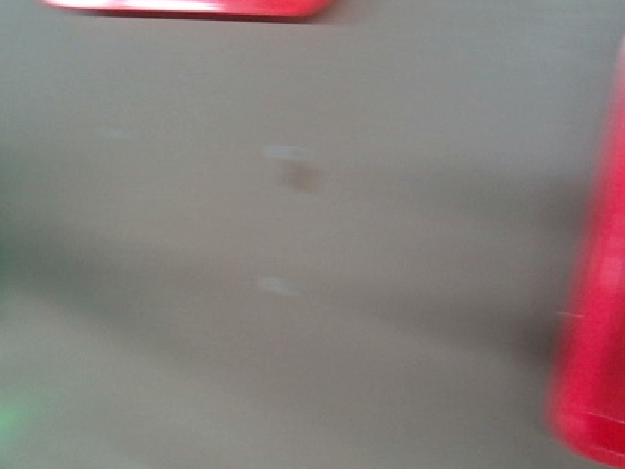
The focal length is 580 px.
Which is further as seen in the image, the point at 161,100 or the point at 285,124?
the point at 161,100

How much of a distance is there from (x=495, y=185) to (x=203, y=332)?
0.349 meters

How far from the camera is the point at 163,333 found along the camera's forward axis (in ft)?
2.163

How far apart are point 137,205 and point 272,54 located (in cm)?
22.9

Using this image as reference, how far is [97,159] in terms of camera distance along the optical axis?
25.43 inches

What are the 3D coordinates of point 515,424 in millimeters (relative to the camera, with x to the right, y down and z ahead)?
(176, 165, 487)

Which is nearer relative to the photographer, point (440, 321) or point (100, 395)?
point (440, 321)

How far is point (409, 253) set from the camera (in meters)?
0.501

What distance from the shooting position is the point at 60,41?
2.081 ft

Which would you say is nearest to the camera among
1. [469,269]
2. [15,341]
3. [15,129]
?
[469,269]

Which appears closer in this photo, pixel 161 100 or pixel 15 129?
pixel 161 100

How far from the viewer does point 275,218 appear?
0.557 metres

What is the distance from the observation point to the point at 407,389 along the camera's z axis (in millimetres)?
529

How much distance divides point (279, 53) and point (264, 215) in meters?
0.148

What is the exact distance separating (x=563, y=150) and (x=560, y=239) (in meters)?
0.067

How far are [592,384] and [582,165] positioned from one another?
17.3 centimetres

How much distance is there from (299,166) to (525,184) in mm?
199

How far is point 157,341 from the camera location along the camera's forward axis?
666 mm

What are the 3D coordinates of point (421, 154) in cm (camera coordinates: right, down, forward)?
(8.9, -6.5, 47.8)

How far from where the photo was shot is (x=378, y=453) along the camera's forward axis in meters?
0.560

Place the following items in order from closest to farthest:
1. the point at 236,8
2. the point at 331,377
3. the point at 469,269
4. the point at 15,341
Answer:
the point at 469,269, the point at 236,8, the point at 331,377, the point at 15,341

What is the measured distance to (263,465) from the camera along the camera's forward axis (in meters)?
0.633

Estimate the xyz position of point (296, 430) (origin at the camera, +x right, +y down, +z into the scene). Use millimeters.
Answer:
(-17, 209, 601)
